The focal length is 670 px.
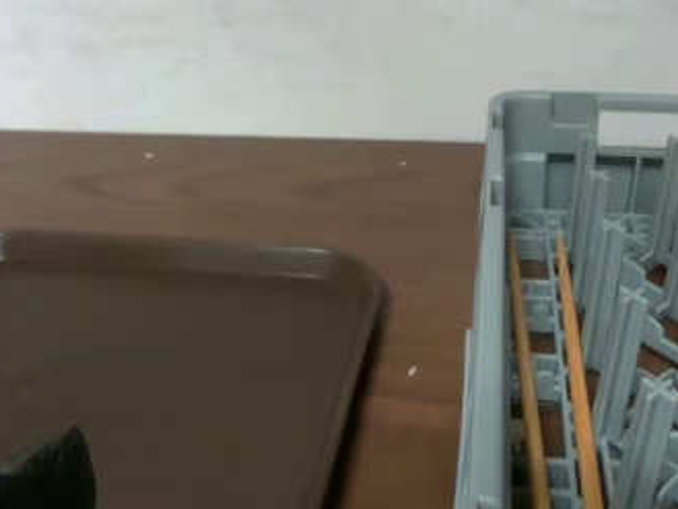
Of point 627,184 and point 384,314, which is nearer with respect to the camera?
point 384,314

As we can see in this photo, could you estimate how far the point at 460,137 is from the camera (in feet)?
1.944

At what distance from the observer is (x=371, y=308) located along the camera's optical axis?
0.392 meters

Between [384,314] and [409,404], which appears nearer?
[409,404]

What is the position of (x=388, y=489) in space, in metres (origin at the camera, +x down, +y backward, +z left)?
(0.103, -0.295, -0.023)

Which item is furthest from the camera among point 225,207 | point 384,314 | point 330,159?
point 330,159

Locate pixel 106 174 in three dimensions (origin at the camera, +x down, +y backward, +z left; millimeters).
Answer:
(-68, -590, 192)

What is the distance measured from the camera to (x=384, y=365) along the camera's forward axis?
363mm

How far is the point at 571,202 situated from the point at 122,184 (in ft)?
1.179

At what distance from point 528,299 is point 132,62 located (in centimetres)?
42.9

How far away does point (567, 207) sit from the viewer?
0.450 metres

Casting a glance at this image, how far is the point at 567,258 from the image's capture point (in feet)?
1.357

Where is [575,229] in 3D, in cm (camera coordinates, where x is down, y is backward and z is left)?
(-1.6, -41.6, -15.3)

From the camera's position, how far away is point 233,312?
0.412 m

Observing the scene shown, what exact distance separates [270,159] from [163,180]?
0.090 metres

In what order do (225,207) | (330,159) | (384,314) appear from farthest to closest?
(330,159) > (225,207) > (384,314)

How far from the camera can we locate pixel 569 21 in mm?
518

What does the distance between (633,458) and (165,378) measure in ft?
0.786

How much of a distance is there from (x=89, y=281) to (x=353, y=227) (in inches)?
6.93

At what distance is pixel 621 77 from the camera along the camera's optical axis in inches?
20.93

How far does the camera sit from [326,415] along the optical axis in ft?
1.097

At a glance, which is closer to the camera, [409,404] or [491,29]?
[409,404]

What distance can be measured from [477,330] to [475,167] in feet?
1.155
